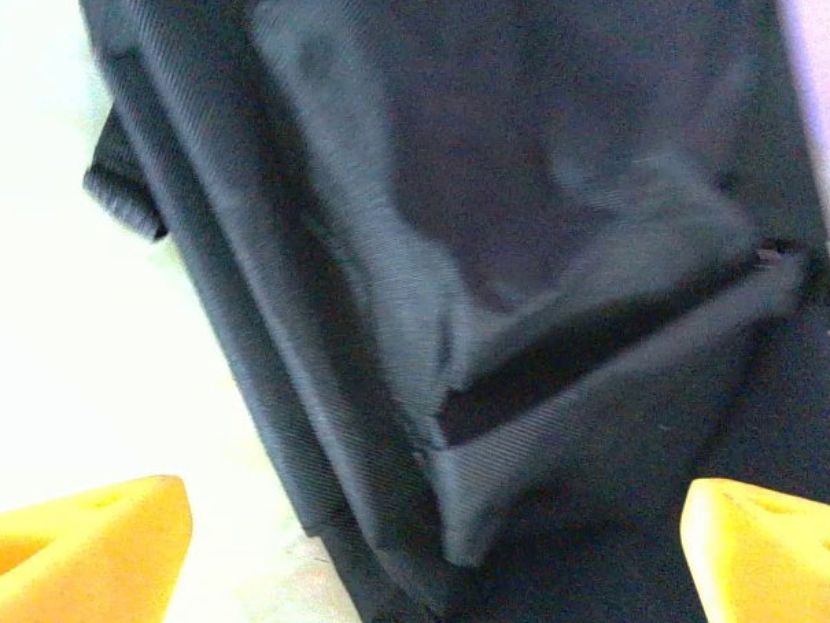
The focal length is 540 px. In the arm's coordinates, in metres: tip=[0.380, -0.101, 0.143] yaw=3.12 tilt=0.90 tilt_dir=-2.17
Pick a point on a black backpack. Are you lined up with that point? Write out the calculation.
Black backpack: at (494, 221)
Going straight down, the gripper lands at: (263, 443)
Error right in the image ≈ 0.047 m
Error up in the image ≈ 0.068 m
Image right, in the arm's axes = (cos(yaw), sin(yaw)) = (cos(3.12), sin(3.12)) = (-1.000, 0.022)
Image up, in the arm's axes = (-sin(yaw), cos(yaw)) = (-0.022, -1.000)
Move = error right * image right + error up * image up = 0.047 * (-1.000, 0.022) + 0.068 * (-0.022, -1.000) = (-0.048, -0.067) m
Goal = tip + move = (0.380, -0.101) + (-0.048, -0.067) = (0.332, -0.168) m
Length of the move = sqrt((-0.048)^2 + (-0.067)^2) = 0.082 m
Lined up (within 0.02 m)? 0.082 >= 0.02, so no
